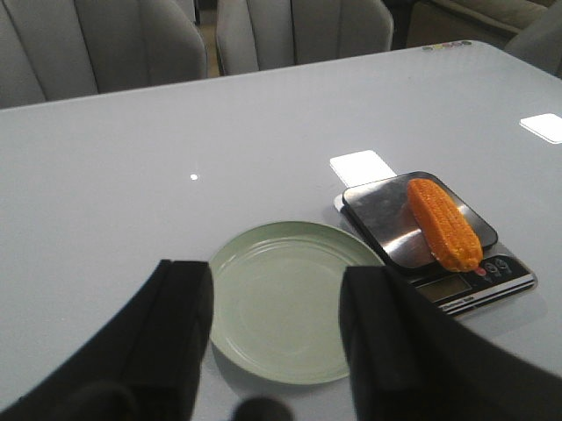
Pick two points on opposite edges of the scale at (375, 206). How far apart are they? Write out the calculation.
Real size ≈ 19.7 cm
Edges: (370, 182), (499, 299)
Size in pixels = sqrt((499 - 370)^2 + (299 - 182)^2) = 174 px
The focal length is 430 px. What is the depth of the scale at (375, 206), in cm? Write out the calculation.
Distance = focal length * real size / size in pixels = 430 * 19.7 / 174 = 48.7 cm
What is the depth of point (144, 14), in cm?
103.5
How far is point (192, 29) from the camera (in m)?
1.03
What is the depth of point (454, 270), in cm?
43.0
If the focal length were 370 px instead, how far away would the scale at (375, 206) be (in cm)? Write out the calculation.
Distance = focal length * real size / size in pixels = 370 * 19.7 / 174 = 41.9 cm
